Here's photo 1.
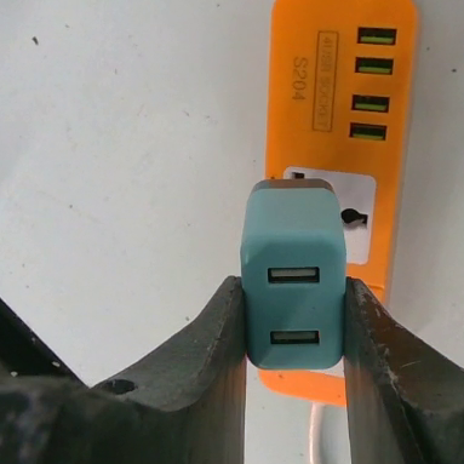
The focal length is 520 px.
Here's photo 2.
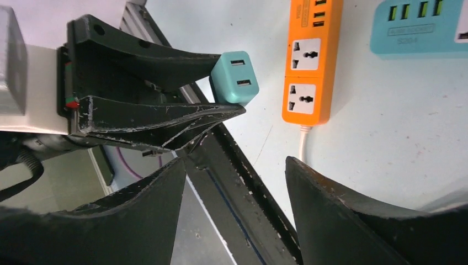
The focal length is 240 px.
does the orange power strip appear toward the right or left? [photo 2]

right

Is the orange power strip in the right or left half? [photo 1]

right

